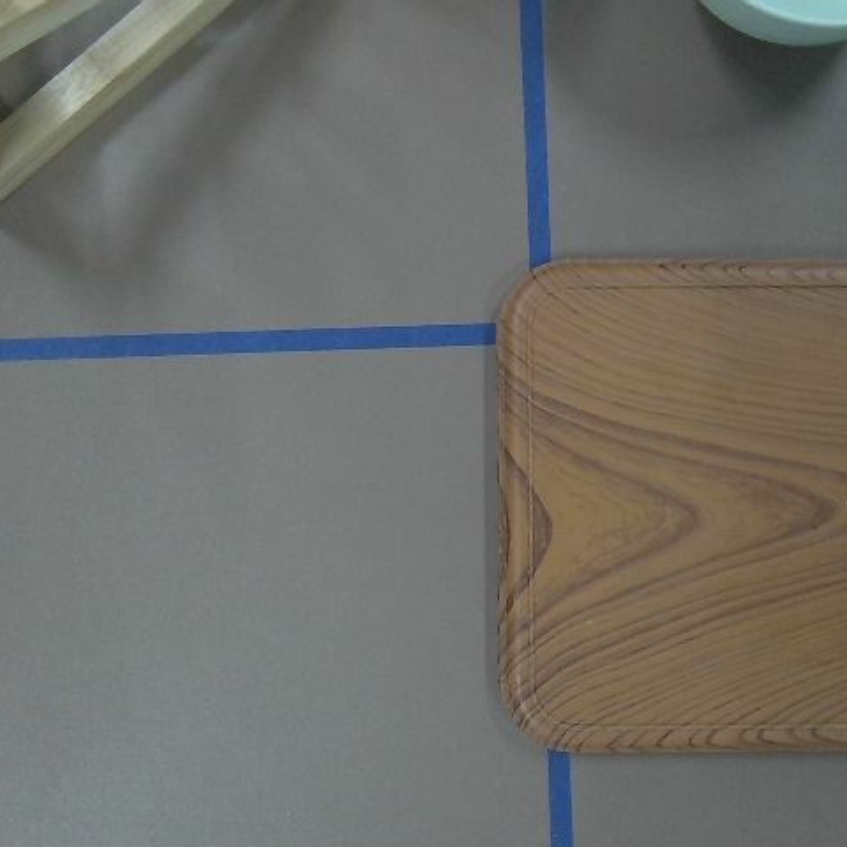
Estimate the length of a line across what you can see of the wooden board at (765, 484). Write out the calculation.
Actual span ≈ 21.3 cm
Opposite edges: (765, 263), (765, 749)
Span in pixels = 749 − 263 = 486 px
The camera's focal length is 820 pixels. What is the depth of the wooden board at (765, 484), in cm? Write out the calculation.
Depth = focal length × actual span / span in pixels = 820 × 21.3 / 486 = 35.9 cm
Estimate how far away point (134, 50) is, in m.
0.365
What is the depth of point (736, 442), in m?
0.362
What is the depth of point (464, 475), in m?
0.372
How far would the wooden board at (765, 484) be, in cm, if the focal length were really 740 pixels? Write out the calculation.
Depth = focal length × actual span / span in pixels = 740 × 21.3 / 486 = 32.4 cm
